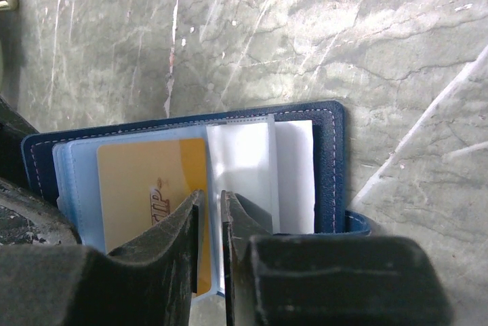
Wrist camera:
Operator: Would the centre of the photo get closer to the yellow-orange card at (152, 171) if the yellow-orange card at (152, 171) were nudged slightly leftward?
Robot: no
Operator: Sweeping your eyes across from the left edge, would the card holder at (323, 112) be seen before or after the midpoint?
Robot: after
